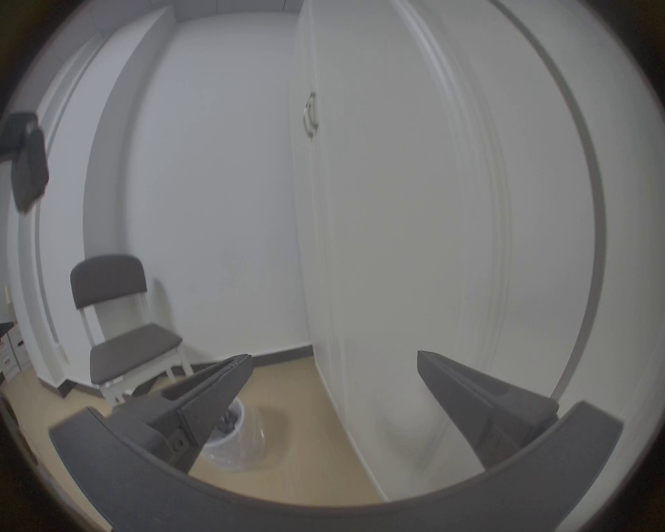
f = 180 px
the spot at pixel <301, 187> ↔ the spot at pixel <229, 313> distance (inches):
29.3
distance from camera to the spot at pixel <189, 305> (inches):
31.1
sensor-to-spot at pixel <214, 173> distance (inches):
29.7
